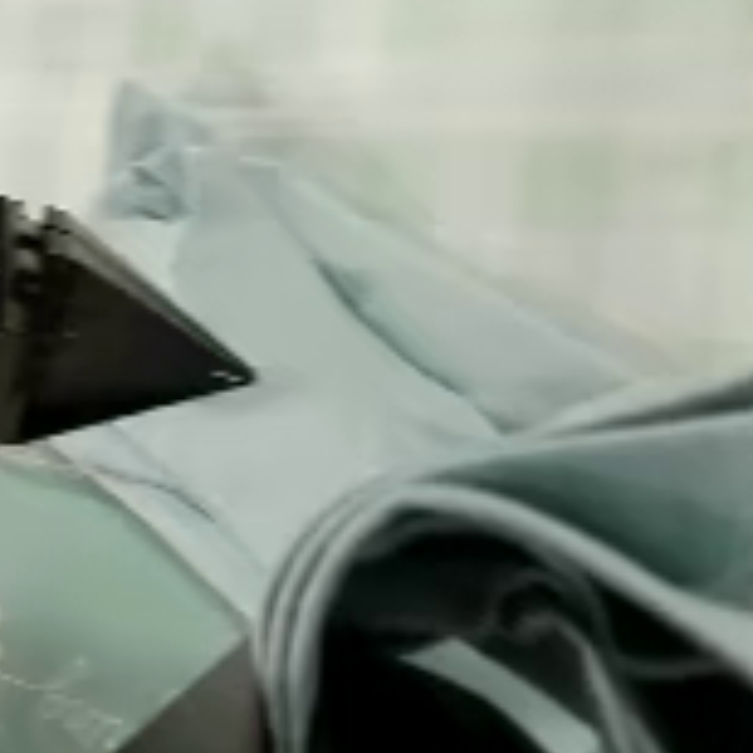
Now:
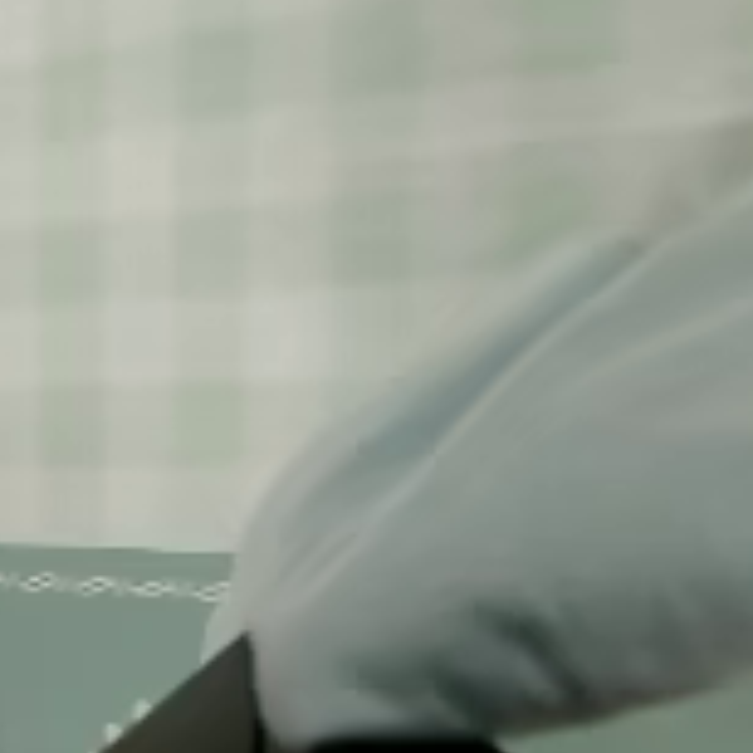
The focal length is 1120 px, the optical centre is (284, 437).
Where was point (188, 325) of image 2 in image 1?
[514, 253]
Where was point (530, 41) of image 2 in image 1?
out of view
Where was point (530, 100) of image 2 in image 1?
out of view
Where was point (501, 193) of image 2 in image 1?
out of view
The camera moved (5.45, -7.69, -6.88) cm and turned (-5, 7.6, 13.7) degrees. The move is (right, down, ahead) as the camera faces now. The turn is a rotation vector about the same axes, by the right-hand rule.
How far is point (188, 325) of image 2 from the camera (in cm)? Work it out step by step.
Same point in image 1: (514, 253)
Lens distortion: small
Without the rotation = (514, 253) rotated by (5, -7.6, -13.7) degrees = (305, 123)
Shift in y = 123 - 325 = -202 px
Pixels from centre = 123 - 437 = -314 px
Depth = (focal length * move down - pixels from centre * move ahead) / shift = (1120 * (-7.69) - (-314) * (-6.88)) / (-202) = (-8612.8 - 2160.32) / (-202) = -10773.12 / (-202) = 53.3 cm
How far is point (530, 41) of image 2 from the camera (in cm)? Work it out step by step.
Same point in image 1: out of view, so can't triangulate
Depth ~ 45.6 cm
